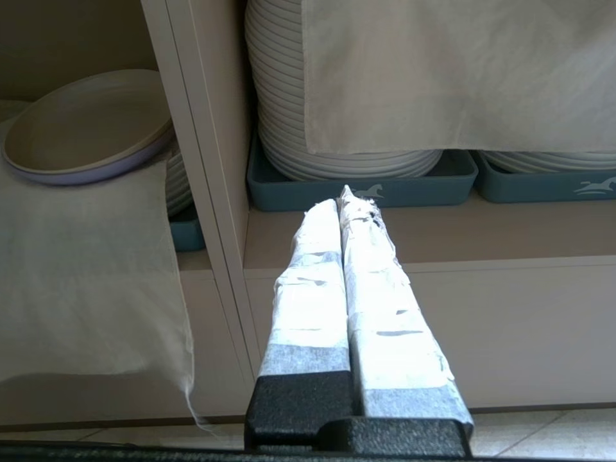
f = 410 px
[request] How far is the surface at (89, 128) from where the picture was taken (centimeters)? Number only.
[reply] 46.8
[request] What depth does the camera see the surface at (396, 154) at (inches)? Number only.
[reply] 17.0
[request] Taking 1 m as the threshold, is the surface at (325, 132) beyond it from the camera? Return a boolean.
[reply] false
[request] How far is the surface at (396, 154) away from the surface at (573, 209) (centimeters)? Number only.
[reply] 21.7
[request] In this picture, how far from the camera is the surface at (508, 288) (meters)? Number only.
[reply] 0.440
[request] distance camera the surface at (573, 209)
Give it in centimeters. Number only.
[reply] 46.4
